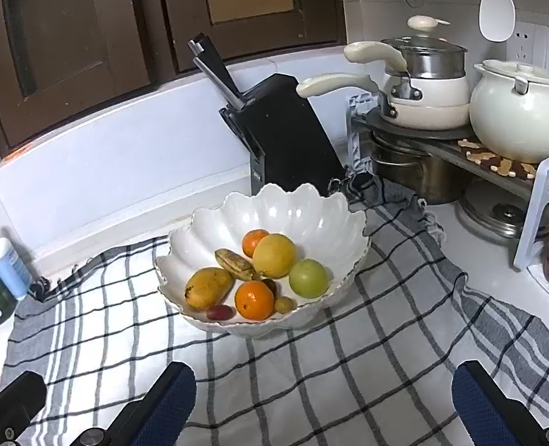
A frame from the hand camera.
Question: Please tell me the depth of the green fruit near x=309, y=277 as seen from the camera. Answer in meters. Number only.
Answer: 0.407

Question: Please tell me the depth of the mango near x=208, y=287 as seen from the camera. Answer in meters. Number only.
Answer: 0.427

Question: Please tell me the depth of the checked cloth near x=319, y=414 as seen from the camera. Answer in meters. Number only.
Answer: 0.299

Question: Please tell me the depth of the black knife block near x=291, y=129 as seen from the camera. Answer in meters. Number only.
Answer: 0.547

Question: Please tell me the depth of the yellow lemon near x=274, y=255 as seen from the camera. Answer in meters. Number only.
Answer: 0.444

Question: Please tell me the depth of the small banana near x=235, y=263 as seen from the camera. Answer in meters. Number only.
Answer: 0.469

